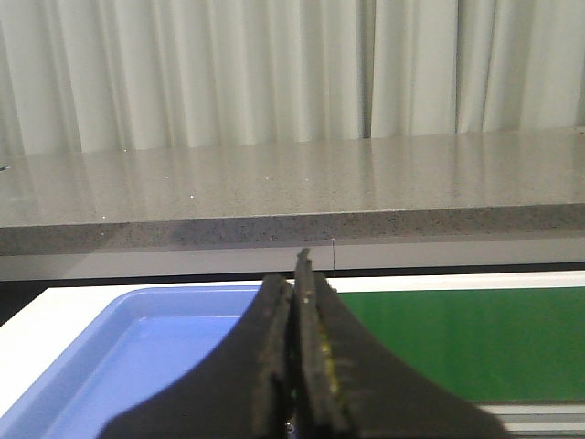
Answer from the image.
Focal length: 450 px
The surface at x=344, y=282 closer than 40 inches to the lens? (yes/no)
yes
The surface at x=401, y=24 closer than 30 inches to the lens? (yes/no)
no
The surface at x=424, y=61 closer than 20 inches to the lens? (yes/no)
no
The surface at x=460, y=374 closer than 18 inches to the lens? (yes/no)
yes
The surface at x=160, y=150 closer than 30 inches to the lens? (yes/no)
no
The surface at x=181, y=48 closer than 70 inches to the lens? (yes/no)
yes
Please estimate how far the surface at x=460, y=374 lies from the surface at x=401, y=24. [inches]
34.8 inches
